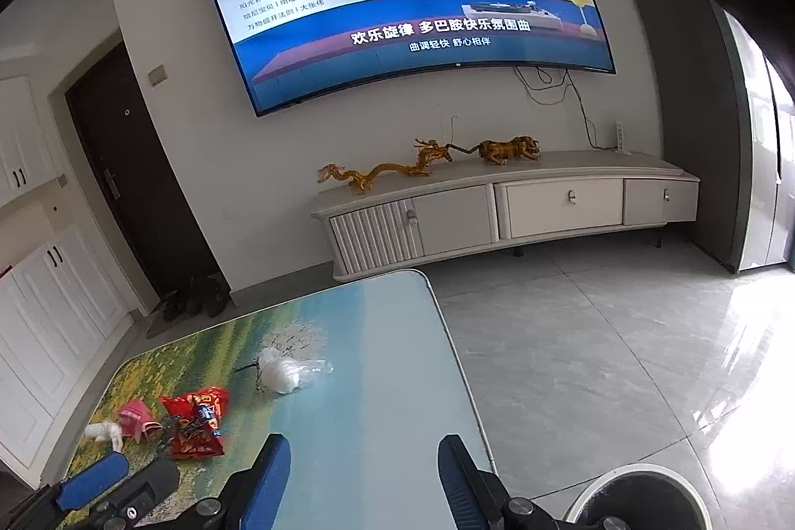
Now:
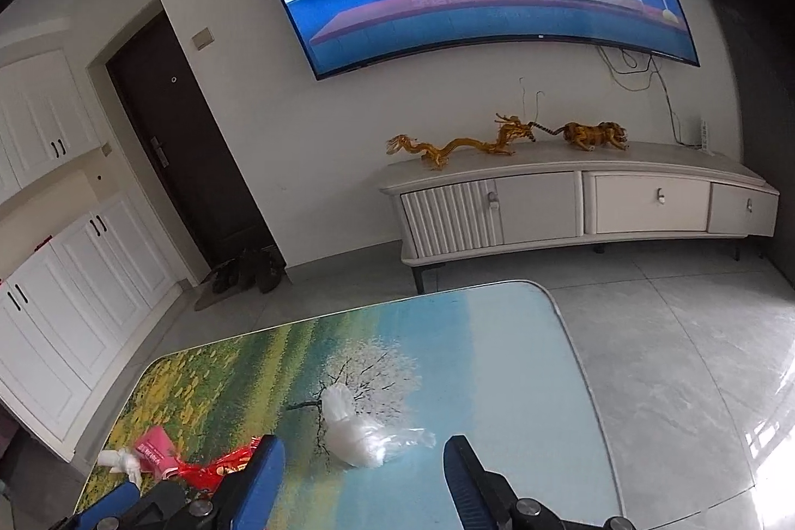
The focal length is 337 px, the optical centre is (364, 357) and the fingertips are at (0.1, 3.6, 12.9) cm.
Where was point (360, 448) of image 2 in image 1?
[281, 375]
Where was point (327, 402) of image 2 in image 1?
[262, 358]
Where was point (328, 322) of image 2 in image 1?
[263, 314]
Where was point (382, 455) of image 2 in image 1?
[297, 379]
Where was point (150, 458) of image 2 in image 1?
[131, 418]
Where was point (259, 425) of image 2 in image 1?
[215, 385]
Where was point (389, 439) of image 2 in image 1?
[301, 368]
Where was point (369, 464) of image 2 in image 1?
[288, 386]
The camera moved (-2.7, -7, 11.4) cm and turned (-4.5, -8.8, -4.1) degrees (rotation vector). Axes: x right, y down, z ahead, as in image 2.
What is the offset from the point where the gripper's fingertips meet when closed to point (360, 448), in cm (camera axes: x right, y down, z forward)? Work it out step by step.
Match in image 1: (281, 375)
Lens distortion: small
Corrected for the turn = (281, 375) rotated by (4.5, 8.8, 4.1) degrees = (334, 344)
Shift in y = 344 - 448 = -104 px
Pixels from centre = 344 - 357 = -13 px
Depth = (focal length × move down - pixels from centre × move ahead) / shift = (337 × (-7) - (-13) × 11.4) / (-104) = (-2359 - (-148.2)) / (-104) = -2210.8 / (-104) = 21.3 cm
Right of the camera ≈ -0.2 cm
Down from the camera ≈ 5.9 cm
Offset = (right, down, depth) - fingertips = (-0.2, 5.9, 21.3) - (0.1, 3.6, 12.9) = (-0.3, 2.3, 8.4) cm
Between the fingers? no
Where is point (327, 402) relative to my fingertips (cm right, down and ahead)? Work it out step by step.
Match in image 1: (262, 358)
Lens distortion: small
Corrected for the turn = (262, 358) rotated by (4.5, 8.8, 4.1) degrees = (317, 327)
Shift in y = 327 - 402 = -75 px
Pixels from centre = 327 - 357 = -30 px
Depth = (focal length × move down - pixels from centre × move ahead) / shift = (337 × (-7) - (-30) × 11.4) / (-75) = (-2359 - (-342)) / (-75) = -2017 / (-75) = 26.9 cm
Right of the camera = (x - centre x) × depth / focal length = (327 - 364) × 26.9 / 337 = -3.0 cm
Down from the camera = (y - centre y) × depth / focal length = (402 - 357) × 26.9 / 337 = 3.6 cm
Offset = (right, down, depth) - fingertips = (-3.0, 3.6, 26.9) - (0.1, 3.6, 12.9) = (-3.1, 0.0, 14.0) cm
Between the fingers? no
